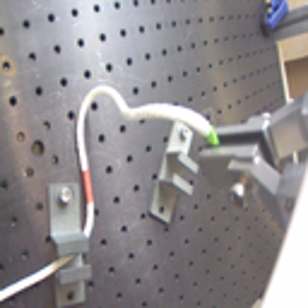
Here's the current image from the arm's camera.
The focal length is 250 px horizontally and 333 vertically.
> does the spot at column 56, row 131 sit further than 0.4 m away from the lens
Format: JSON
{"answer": false}
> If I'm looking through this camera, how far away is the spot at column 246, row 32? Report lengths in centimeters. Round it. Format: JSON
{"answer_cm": 39}
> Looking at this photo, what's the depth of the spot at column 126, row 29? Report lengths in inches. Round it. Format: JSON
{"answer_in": 10}
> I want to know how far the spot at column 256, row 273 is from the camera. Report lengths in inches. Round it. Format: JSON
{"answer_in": 16}
